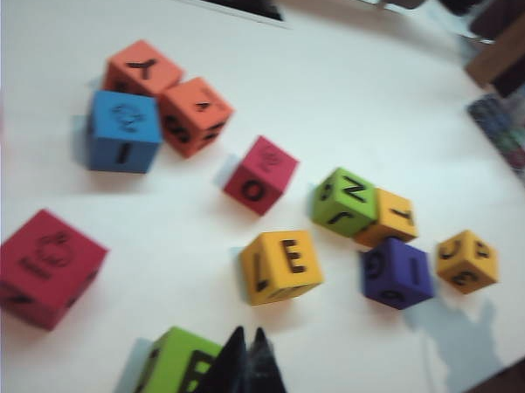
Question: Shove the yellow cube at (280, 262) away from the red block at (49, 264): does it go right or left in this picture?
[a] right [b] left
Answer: a

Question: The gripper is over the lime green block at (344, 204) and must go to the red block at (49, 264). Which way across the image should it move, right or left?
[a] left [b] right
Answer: a

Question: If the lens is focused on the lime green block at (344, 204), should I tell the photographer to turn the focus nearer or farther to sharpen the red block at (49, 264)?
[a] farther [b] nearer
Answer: b

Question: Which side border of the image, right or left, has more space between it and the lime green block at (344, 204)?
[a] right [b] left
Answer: b

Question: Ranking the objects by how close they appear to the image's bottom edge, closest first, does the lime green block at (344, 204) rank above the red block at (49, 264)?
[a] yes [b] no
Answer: b

